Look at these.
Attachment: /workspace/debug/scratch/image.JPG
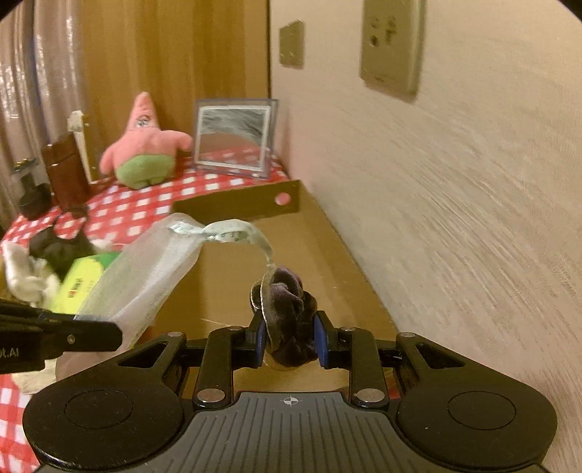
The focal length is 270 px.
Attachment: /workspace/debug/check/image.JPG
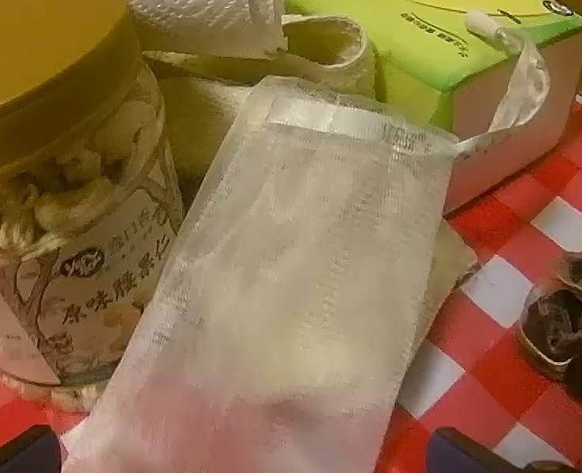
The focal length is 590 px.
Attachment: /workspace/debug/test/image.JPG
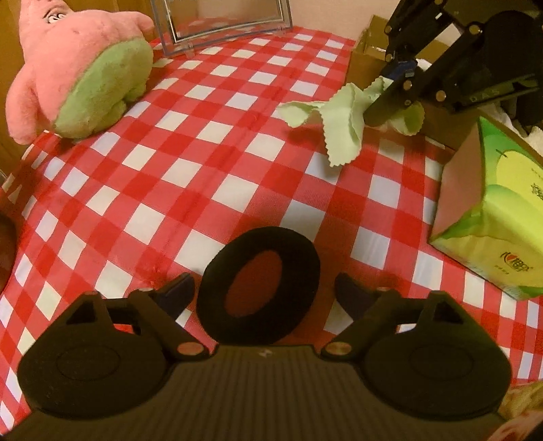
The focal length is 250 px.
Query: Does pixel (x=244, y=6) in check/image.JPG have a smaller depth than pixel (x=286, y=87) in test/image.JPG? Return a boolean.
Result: true
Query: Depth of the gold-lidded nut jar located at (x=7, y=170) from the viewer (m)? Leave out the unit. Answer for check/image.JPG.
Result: 0.128
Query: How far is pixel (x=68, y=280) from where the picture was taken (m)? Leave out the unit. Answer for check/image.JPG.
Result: 0.158
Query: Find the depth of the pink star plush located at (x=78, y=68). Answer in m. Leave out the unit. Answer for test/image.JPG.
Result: 0.159
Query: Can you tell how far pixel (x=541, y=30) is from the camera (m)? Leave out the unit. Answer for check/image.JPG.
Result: 0.212
